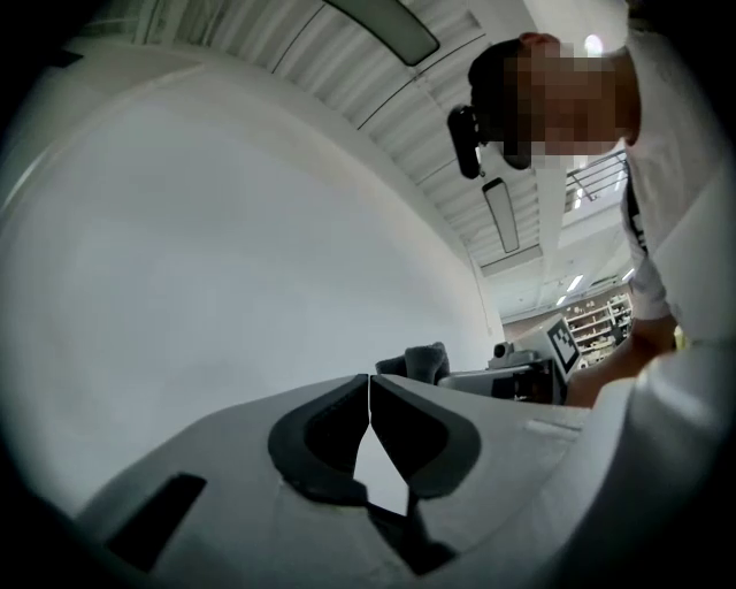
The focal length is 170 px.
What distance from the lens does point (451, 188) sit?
148.9 centimetres

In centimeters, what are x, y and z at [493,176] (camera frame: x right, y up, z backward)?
(127.4, 115.3, -131.5)

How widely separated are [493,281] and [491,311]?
1054 millimetres

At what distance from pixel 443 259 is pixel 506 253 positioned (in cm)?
223.5

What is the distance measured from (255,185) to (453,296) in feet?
3.922

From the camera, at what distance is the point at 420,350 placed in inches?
5.62

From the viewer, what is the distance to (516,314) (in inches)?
199.04

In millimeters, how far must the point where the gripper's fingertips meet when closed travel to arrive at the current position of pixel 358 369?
325

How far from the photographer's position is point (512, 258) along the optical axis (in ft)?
8.395

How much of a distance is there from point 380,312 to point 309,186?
0.458 metres

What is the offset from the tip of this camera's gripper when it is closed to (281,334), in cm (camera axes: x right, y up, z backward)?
(-17.5, -3.0, -20.4)

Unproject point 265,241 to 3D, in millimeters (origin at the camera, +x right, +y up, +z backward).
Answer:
(-225, 112, -345)

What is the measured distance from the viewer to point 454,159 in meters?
1.215

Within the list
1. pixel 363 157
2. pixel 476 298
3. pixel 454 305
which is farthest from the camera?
pixel 476 298

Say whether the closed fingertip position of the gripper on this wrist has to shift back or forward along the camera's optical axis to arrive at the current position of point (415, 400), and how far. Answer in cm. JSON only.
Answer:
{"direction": "back", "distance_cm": 4.0}

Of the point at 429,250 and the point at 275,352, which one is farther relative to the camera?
the point at 429,250

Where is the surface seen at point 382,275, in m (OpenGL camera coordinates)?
(0.055, 0.056, -0.598)

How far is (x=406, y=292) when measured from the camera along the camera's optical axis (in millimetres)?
672

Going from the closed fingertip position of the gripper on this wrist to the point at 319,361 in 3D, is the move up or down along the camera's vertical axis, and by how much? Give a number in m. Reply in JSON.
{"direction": "down", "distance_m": 0.096}

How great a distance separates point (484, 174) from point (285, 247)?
193.0 centimetres

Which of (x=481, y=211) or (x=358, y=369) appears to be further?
(x=481, y=211)

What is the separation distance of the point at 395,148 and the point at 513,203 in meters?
1.586

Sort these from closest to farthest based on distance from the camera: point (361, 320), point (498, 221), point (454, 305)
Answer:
point (361, 320) → point (454, 305) → point (498, 221)

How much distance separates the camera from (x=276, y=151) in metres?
0.434

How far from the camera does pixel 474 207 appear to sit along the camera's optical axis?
5.510 ft

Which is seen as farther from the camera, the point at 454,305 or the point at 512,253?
the point at 512,253

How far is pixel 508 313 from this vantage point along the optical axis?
4832 millimetres
